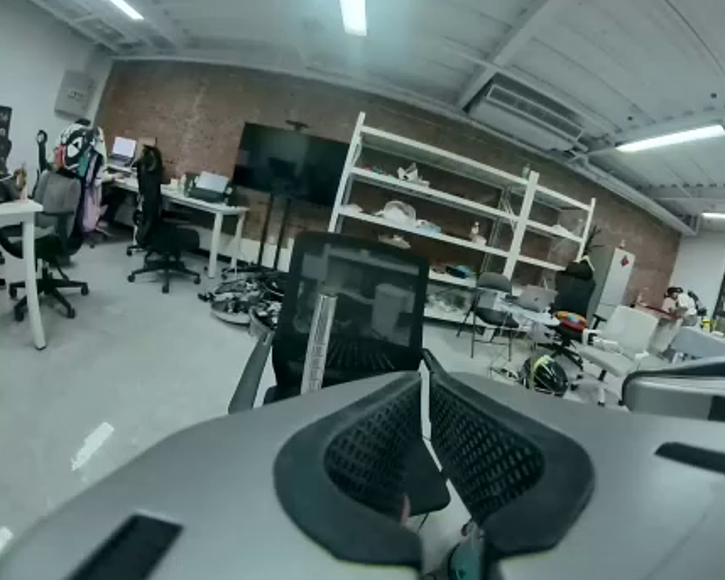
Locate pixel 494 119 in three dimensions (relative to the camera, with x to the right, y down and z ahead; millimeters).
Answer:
(1607, -2173, 2512)

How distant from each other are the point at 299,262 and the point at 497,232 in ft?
10.418

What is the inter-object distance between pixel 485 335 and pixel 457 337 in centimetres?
47.3

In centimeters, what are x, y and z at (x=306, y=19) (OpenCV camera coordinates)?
(-65.1, -231.0, 156.2)

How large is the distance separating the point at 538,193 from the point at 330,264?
3.147 meters

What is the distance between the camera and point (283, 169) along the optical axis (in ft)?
9.078

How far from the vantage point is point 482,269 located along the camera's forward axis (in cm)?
330.4

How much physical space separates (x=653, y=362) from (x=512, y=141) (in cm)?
438.6

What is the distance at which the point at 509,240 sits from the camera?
3.212 m

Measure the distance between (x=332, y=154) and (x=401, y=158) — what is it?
3.056 ft

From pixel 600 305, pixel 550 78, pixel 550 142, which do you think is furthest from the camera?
pixel 600 305

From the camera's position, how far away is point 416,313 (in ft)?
3.039

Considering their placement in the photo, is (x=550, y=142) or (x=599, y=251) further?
(x=599, y=251)

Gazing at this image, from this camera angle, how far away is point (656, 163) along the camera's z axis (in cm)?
195.9

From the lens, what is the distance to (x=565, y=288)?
2570 millimetres

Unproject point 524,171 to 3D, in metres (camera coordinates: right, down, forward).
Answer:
(1.917, -1.408, 2.452)

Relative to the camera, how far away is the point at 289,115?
2950mm

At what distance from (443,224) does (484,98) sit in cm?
166.7

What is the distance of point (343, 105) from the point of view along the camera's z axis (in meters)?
2.888

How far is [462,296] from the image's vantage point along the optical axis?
330.0 centimetres

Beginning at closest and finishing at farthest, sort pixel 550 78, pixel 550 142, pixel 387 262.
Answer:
pixel 387 262 → pixel 550 78 → pixel 550 142

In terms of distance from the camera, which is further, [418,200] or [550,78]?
[418,200]
